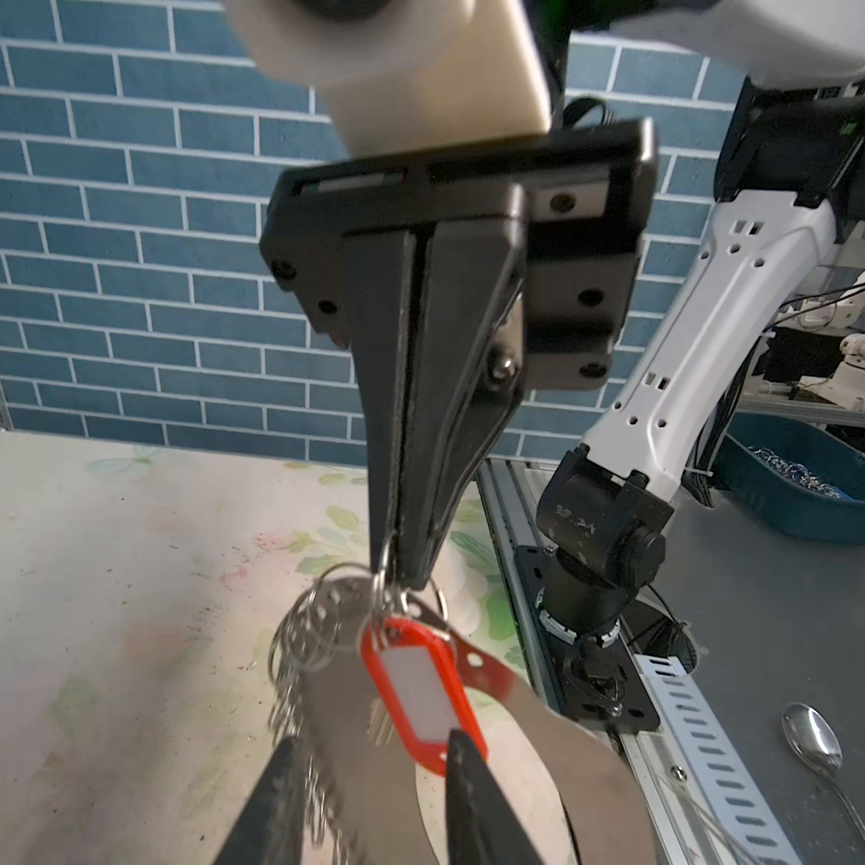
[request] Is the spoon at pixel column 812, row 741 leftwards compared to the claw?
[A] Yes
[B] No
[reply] [B] No
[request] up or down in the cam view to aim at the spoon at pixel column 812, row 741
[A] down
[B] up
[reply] [A] down
